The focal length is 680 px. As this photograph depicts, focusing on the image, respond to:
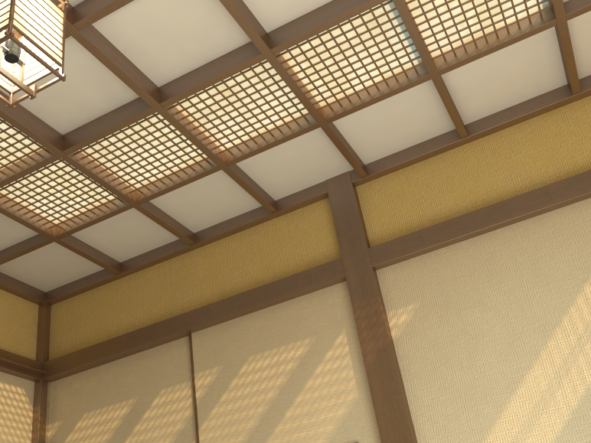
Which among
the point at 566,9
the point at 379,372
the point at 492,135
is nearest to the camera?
the point at 566,9

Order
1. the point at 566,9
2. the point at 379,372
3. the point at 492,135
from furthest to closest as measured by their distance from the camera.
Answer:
the point at 492,135
the point at 379,372
the point at 566,9

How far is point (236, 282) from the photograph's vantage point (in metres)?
4.98

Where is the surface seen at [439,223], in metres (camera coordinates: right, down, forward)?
(0.91, 0.01, 4.38)

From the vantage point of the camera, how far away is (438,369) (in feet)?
13.4

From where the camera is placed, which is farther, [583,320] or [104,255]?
[104,255]

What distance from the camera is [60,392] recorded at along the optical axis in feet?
17.5

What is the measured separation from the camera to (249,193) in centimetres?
474

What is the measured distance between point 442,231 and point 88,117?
2.30 metres

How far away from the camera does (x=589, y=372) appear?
3.73 m

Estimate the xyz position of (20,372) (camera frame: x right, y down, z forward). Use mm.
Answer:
(-2123, 1170, 5158)

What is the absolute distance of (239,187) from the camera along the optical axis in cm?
482

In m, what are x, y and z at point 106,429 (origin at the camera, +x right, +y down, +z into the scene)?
(-1.40, 1.54, 4.99)

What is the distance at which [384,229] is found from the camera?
15.2ft

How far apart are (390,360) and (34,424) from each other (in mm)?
2872

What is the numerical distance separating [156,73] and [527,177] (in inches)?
93.2

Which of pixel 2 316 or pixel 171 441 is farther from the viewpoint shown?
pixel 2 316

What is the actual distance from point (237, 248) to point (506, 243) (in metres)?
1.93

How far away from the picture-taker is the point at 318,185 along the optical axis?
4924mm

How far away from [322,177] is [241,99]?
1.12 m

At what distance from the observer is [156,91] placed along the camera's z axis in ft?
12.6

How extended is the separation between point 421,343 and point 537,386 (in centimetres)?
69

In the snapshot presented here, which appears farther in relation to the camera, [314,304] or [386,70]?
[314,304]
